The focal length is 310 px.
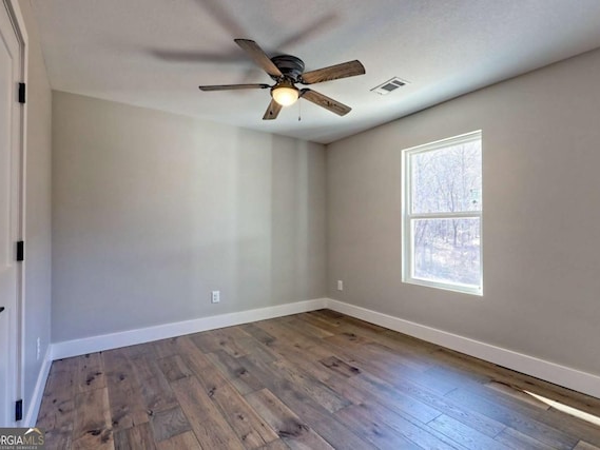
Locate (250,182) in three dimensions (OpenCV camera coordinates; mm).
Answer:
(-617, -533, 3951)

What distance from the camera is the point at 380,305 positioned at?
12.2 ft

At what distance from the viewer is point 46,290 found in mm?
2653

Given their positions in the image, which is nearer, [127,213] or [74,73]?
[74,73]

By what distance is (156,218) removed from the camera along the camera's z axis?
3.34 meters

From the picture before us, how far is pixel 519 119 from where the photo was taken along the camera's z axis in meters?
2.46

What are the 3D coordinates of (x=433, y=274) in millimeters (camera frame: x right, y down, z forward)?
(1424, 525, 3208)

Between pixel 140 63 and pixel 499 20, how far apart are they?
2506 millimetres

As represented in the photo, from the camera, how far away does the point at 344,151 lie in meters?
4.30

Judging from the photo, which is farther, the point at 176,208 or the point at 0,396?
the point at 176,208

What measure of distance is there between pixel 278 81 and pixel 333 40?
1.53 feet

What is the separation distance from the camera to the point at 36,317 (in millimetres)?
2158

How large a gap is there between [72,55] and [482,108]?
3331 mm

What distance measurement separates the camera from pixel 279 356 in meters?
2.86

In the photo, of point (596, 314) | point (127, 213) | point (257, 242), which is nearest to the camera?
point (596, 314)

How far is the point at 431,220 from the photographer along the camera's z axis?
3.24 m

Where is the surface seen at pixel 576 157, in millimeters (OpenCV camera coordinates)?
(2019, -492, 2157)

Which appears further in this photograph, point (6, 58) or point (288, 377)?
point (288, 377)

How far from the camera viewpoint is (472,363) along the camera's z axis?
8.62 feet

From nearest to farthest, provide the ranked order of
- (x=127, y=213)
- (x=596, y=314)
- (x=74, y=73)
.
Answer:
(x=596, y=314)
(x=74, y=73)
(x=127, y=213)

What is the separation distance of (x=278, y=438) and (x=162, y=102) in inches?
121

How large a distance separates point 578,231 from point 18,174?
3.49 metres

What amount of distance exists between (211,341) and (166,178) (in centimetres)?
179
